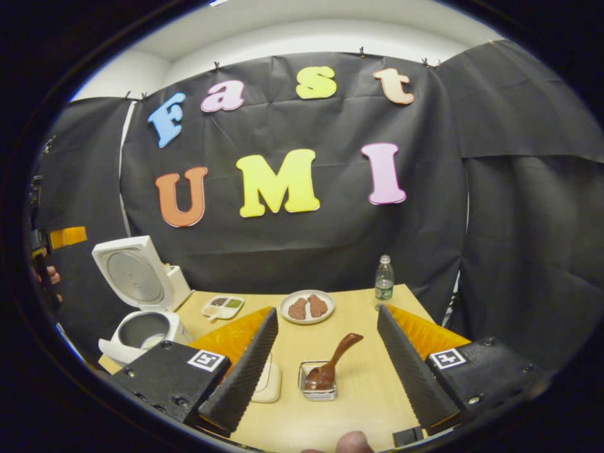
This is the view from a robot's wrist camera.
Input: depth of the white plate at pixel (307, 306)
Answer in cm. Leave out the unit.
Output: 69.0
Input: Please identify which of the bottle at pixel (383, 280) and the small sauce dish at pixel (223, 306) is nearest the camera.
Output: bottle
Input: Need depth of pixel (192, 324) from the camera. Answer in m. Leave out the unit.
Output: 0.604
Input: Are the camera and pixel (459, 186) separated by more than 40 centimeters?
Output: Yes
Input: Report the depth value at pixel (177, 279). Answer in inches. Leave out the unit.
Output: 29.8
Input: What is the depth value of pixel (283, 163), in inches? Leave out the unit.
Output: 33.5
